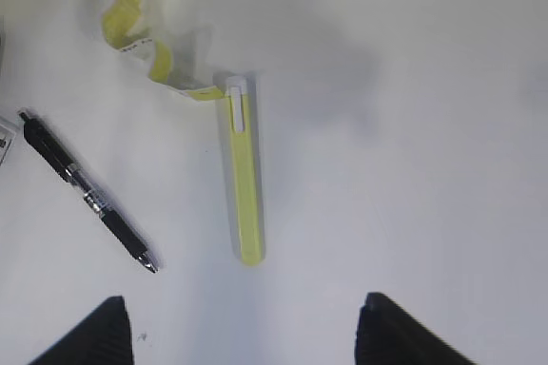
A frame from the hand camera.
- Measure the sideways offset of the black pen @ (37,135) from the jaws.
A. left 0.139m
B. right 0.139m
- A. left 0.139m
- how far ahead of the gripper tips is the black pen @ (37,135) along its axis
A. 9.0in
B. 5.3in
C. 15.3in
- A. 9.0in
